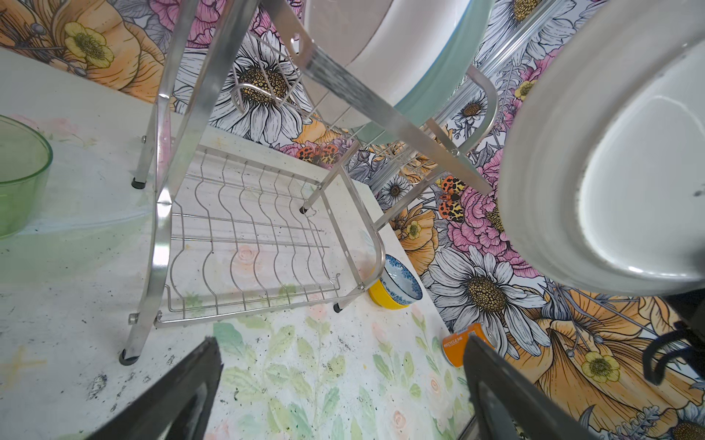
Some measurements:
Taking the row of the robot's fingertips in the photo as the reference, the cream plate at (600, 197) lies above it.
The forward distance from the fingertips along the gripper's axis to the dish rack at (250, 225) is 0.347 m.
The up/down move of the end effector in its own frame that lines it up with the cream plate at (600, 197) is 0.031 m up.
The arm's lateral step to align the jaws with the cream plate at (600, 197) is 0.148 m to the right.
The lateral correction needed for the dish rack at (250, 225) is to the left.
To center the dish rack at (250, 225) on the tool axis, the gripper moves 0.169 m to the left and 0.142 m down.
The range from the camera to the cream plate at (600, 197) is 0.140 m.
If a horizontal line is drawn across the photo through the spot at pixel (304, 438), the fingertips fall above it.
